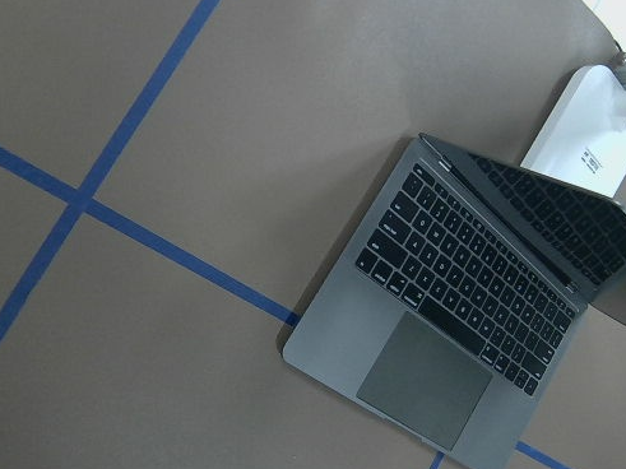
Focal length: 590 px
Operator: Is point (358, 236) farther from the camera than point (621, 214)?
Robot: Yes
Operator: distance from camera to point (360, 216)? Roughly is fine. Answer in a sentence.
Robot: From where the picture was taken, point (360, 216) is about 483 mm away.
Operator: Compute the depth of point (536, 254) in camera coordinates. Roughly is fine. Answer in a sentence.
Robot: The distance from the camera to point (536, 254) comes out to 573 mm.
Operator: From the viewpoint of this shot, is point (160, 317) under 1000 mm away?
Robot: Yes
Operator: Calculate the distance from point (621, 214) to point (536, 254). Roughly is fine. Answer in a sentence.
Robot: A string stretched from point (621, 214) to point (536, 254) would measure 265 mm.
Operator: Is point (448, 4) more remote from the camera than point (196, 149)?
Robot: Yes
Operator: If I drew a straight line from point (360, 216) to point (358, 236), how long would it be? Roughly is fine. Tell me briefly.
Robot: distance from point (360, 216) to point (358, 236) is roughly 18 mm
